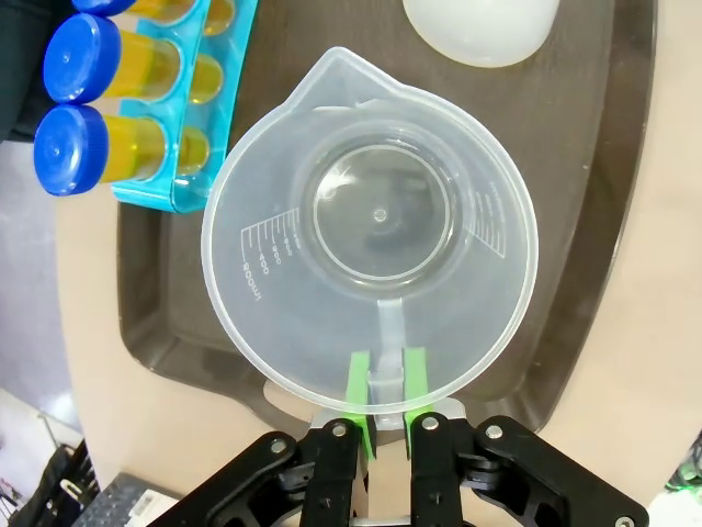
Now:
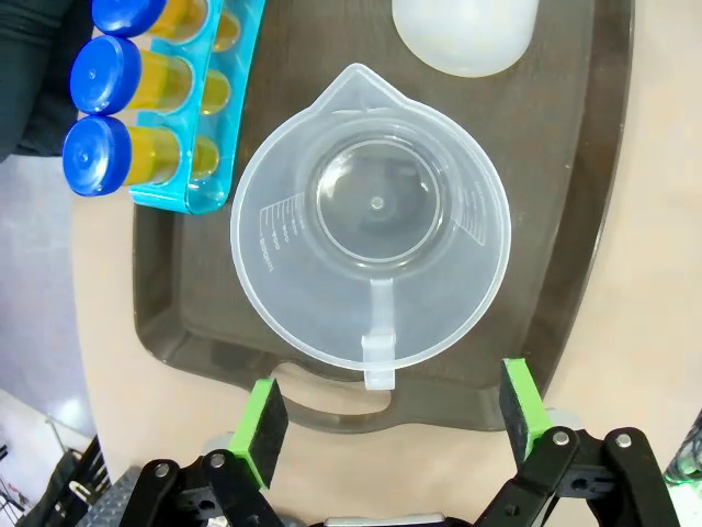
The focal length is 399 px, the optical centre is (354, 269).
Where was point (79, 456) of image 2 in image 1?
[71, 451]
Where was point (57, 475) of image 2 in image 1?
[50, 471]
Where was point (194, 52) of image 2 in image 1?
[183, 34]
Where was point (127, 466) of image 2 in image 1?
[116, 472]
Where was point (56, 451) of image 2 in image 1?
[48, 447]
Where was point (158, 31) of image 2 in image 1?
[143, 10]
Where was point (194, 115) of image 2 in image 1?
[182, 104]
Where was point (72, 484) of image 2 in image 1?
[64, 482]
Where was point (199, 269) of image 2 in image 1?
[188, 271]
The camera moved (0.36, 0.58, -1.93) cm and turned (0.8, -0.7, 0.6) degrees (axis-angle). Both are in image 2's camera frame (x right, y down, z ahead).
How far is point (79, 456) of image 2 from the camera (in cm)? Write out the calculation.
Match in image 1: (71, 451)
Lens distortion: too large to triangulate
Depth by eye ≈ 160.8 cm
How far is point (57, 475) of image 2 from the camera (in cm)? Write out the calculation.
Match in image 1: (50, 471)
Lens distortion: too large to triangulate
Depth by eye ≈ 141.0 cm
